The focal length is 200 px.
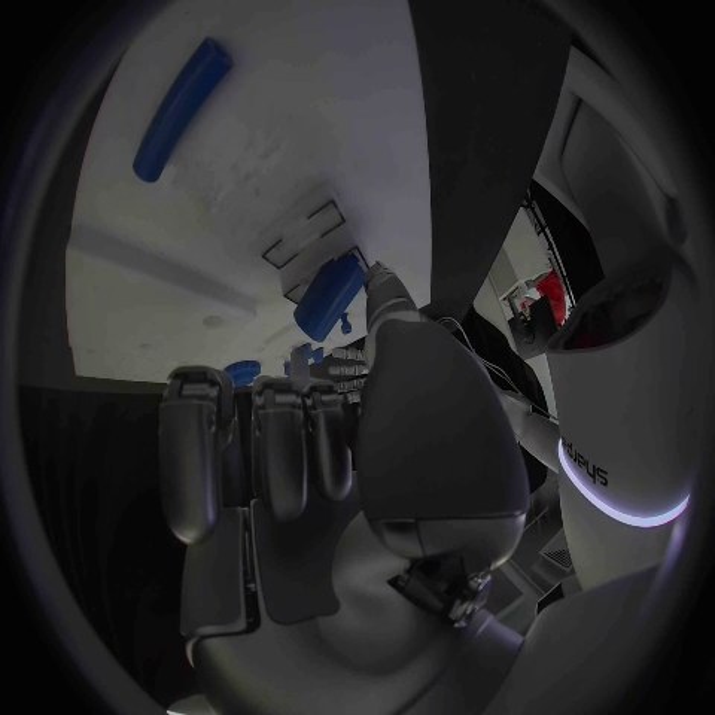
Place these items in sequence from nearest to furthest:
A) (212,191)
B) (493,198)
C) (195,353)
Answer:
(212,191)
(493,198)
(195,353)

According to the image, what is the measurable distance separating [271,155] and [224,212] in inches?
1.52

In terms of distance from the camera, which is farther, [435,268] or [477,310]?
[477,310]

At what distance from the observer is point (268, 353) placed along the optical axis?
0.974 feet

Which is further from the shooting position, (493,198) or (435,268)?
(435,268)

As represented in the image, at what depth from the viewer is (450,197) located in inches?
5.51

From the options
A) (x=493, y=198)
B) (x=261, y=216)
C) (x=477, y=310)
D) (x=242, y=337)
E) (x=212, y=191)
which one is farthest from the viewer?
(x=477, y=310)

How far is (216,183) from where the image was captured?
0.074 m

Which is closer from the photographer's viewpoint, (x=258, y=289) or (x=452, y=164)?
(x=452, y=164)

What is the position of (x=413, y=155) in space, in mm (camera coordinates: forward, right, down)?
(99, 39, -102)

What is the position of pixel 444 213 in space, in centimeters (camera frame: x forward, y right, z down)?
(15.6, 8.6, -10.6)

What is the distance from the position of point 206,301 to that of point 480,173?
23.7 centimetres

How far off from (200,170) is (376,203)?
0.364ft

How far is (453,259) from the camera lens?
0.239 m

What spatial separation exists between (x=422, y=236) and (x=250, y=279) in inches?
6.28

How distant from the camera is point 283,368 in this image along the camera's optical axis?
38.3 cm

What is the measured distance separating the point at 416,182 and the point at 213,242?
142 millimetres

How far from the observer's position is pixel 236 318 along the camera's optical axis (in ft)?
0.534

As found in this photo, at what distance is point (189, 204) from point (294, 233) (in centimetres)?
6.4

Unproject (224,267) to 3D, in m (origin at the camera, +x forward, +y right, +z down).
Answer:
(0.123, -0.093, -0.052)

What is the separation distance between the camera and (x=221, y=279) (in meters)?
0.131

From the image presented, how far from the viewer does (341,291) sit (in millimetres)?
140

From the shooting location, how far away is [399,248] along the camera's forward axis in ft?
0.595
